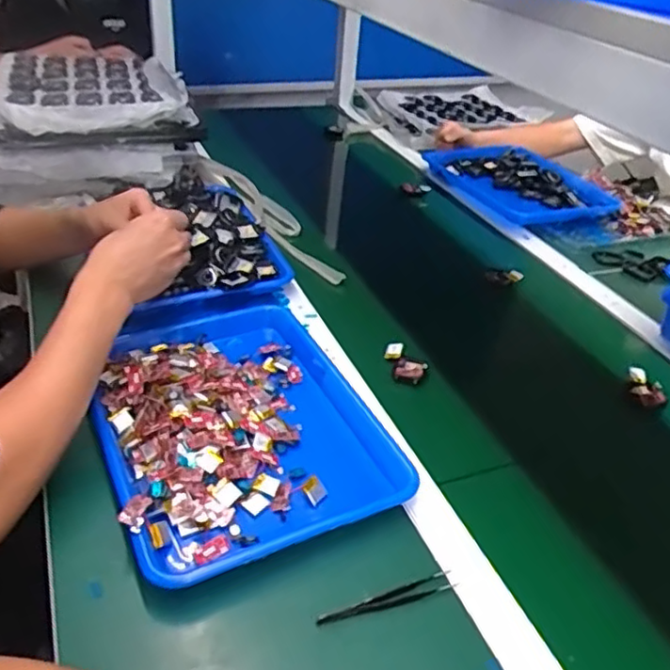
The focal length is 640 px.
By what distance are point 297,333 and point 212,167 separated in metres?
0.493

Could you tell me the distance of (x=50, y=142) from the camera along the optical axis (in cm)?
96.1

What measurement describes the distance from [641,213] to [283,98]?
53.91 inches

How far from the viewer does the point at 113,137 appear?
0.984 meters

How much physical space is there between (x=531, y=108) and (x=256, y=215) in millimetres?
805

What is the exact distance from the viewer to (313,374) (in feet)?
2.350

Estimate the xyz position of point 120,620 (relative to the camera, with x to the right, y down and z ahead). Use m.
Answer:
(-0.159, 0.212, 0.478)

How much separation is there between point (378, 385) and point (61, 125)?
2.042 ft

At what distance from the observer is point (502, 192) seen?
3.737ft

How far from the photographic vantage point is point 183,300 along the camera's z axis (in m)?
0.786

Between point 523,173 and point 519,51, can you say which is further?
point 523,173

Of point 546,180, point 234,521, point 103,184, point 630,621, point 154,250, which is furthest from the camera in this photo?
point 546,180

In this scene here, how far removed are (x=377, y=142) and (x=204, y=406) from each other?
2.858 feet

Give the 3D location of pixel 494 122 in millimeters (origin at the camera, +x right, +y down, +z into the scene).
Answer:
(340, -452, 1370)

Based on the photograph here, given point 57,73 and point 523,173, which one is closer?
point 57,73

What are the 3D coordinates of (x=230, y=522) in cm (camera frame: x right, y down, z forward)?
(-8.9, 15.9, 54.6)

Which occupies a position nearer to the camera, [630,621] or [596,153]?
[630,621]

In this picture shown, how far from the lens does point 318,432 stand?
630 mm

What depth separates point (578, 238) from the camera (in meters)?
1.040

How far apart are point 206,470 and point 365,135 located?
0.964 metres

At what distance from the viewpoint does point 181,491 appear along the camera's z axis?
56.3 cm

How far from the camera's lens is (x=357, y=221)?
1.481m

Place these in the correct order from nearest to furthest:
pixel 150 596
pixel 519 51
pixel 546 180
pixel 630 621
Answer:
pixel 519 51 < pixel 150 596 < pixel 630 621 < pixel 546 180
